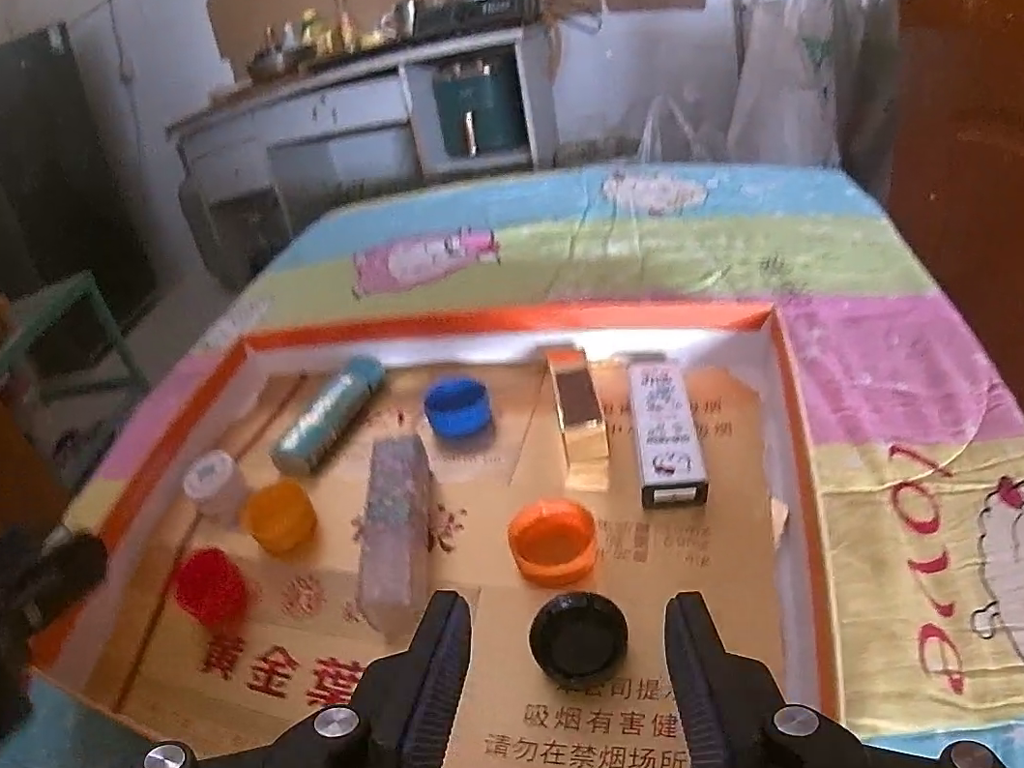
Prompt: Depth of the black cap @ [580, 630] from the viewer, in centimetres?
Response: Around 17.7 centimetres.

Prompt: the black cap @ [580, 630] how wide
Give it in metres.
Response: It measures about 0.029 metres.

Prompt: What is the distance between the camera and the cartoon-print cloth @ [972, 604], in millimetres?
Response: 174 millimetres, roughly.

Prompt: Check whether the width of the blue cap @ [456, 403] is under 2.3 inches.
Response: Yes.

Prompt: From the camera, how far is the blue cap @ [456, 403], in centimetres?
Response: Depth: 26.6 centimetres.

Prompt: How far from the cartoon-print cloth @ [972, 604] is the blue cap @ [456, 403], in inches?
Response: Roughly 9.0 inches in a straight line.

